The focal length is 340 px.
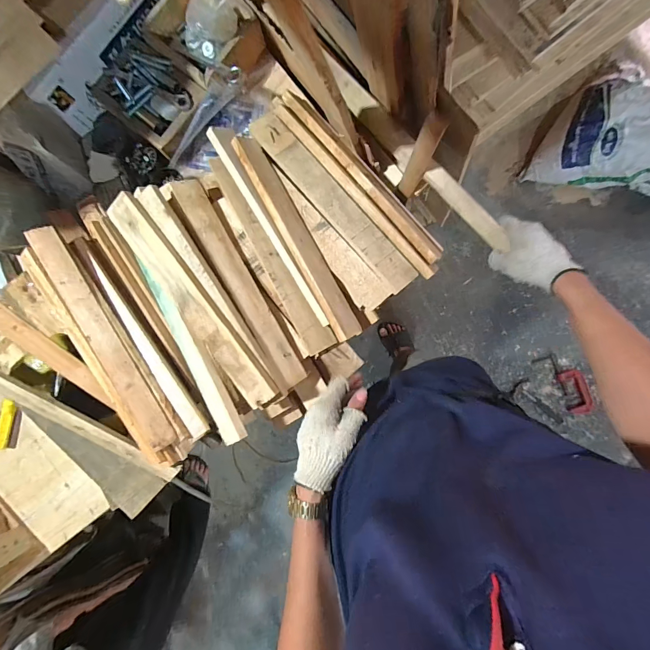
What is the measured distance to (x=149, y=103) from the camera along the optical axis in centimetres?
57.2

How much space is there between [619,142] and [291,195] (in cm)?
120.1

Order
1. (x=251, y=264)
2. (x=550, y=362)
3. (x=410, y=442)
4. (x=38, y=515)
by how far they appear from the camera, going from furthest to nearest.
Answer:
1. (x=550, y=362)
2. (x=38, y=515)
3. (x=251, y=264)
4. (x=410, y=442)

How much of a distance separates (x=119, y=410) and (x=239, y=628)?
1.295 m

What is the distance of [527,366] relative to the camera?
1.307 m

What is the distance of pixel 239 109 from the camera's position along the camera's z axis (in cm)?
63.1

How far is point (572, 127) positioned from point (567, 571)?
1463mm

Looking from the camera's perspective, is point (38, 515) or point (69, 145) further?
point (38, 515)

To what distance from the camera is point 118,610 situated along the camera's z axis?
863mm

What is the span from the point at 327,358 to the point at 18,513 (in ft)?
2.174

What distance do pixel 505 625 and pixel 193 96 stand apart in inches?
29.53

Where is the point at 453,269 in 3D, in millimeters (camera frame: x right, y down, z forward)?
(497, -214, 1312)

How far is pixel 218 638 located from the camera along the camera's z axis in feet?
4.257

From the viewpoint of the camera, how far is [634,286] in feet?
4.175

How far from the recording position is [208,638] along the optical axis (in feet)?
4.295

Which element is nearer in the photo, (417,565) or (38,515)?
(417,565)

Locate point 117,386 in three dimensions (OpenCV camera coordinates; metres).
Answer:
(-0.308, 0.092, 0.502)

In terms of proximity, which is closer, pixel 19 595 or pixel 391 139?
pixel 391 139

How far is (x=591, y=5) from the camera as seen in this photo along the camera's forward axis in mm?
611

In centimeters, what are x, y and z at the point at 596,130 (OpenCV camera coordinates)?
(89.9, -64.6, 112.1)

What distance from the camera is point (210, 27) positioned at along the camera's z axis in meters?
0.543

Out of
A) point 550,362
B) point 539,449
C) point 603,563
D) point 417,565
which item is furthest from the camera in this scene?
point 550,362

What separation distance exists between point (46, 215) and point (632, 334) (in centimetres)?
88.0
